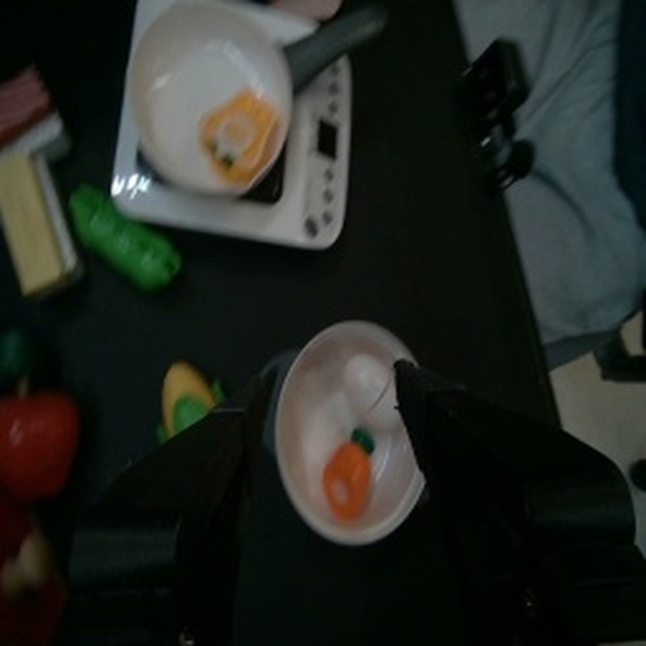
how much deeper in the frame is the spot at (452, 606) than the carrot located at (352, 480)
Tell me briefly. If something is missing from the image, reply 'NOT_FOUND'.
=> Around 49 millimeters, I think.
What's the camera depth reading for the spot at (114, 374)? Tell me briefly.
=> Depth: 300 millimeters.
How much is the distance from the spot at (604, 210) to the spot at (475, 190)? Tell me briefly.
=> About 212 millimeters.
